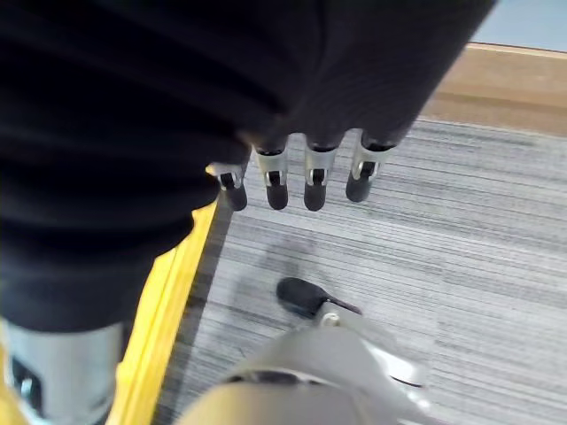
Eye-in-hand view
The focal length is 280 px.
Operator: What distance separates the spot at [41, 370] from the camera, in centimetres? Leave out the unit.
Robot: 9.6
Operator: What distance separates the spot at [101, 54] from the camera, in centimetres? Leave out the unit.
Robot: 4.4
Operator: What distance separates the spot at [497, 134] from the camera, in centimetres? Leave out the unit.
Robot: 61.3
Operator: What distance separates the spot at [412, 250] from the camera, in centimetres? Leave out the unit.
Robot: 58.7
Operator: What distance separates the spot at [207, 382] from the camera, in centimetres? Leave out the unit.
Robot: 61.3
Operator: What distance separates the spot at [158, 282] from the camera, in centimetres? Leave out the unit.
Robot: 46.3
